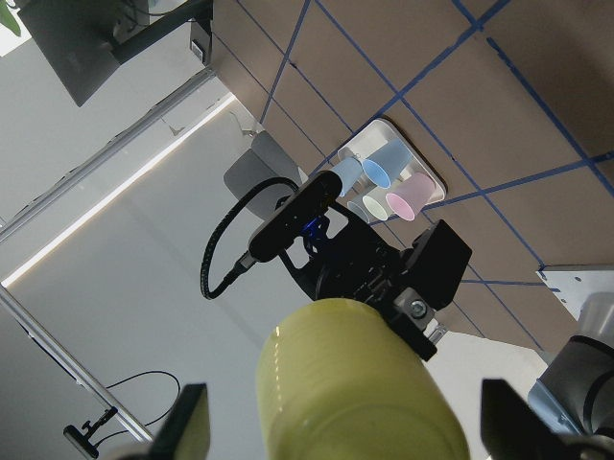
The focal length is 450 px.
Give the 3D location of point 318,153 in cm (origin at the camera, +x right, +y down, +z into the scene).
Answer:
(2.6, -22.1, 129.2)

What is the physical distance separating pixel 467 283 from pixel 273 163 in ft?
4.315

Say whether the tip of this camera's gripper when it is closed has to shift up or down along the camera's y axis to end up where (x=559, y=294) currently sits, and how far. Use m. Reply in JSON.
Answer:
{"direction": "down", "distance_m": 0.069}

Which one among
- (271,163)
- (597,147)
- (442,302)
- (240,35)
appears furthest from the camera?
(271,163)

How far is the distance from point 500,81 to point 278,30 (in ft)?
1.735

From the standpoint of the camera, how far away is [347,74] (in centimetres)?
89.0

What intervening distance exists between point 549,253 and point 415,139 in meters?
0.324

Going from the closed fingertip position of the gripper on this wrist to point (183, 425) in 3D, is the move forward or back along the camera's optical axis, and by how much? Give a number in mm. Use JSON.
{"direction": "back", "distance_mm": 41}

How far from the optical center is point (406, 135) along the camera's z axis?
2.919 ft

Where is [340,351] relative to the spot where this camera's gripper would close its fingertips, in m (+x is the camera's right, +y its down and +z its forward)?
(0.002, -0.002, 0.044)

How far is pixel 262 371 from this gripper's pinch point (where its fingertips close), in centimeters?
8.7

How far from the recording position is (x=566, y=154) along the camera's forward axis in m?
0.623

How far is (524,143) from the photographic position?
66.9 cm

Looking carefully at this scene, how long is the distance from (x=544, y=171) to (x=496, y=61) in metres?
0.191

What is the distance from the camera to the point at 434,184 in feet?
3.043

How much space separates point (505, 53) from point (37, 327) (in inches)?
55.65

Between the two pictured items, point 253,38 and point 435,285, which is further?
point 253,38

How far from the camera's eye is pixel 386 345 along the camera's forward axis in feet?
0.676

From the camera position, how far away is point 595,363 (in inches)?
26.99

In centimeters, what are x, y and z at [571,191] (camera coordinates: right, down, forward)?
(39.2, -5.8, 66.6)

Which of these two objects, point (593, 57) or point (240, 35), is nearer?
point (593, 57)

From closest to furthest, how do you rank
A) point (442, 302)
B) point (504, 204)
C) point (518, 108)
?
point (442, 302), point (518, 108), point (504, 204)

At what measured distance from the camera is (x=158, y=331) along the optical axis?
8.109ft

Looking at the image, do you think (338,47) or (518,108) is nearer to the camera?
(518,108)

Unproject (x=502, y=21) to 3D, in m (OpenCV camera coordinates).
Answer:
(0.238, -0.258, 0.549)

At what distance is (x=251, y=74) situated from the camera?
4.076 feet

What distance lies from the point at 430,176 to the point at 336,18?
0.357 metres
